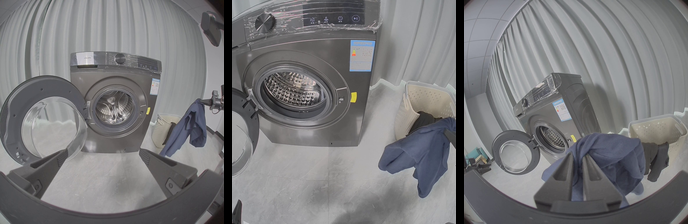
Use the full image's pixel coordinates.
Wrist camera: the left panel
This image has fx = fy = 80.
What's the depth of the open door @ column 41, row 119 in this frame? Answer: 0.209 m
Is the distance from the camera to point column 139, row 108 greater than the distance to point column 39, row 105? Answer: yes
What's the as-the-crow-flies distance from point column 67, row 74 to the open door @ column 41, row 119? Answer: 0.869 m
